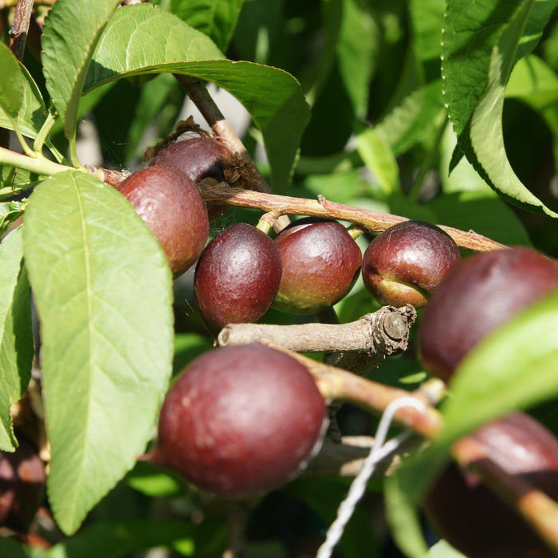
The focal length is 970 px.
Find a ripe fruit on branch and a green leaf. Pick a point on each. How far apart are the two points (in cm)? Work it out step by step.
Ripe fruit on branch: at (240, 421), depth ~ 23.3 cm
Green leaf: at (97, 333), depth ~ 26.2 cm
Offset across the image ~ 4.4 cm
Depth offset = 26.2 - 23.3 = 2.9 cm
Straight-line distance = sqrt(offset across the image**2 + depth offset**2) = sqrt(4.4**2 + 2.9**2) = 5.3 cm
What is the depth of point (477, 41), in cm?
32.4
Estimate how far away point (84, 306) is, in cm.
26.4
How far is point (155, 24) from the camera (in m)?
0.353
